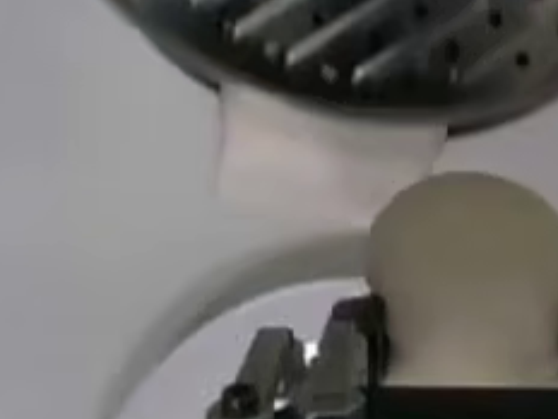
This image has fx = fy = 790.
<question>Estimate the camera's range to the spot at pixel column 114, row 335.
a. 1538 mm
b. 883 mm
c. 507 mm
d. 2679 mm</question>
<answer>c</answer>
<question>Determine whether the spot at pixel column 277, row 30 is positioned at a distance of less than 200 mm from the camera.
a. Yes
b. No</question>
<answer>b</answer>
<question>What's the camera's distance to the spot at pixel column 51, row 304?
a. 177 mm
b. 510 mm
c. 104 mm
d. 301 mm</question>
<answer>b</answer>
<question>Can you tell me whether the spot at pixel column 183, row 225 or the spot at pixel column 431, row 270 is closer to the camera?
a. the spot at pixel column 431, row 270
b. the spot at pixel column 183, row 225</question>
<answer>a</answer>
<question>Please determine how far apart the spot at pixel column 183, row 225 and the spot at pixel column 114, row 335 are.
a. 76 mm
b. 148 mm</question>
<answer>a</answer>
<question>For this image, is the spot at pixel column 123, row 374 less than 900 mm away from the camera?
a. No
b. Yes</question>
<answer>b</answer>
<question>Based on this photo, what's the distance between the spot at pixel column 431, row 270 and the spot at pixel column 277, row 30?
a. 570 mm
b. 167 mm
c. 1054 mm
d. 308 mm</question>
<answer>b</answer>
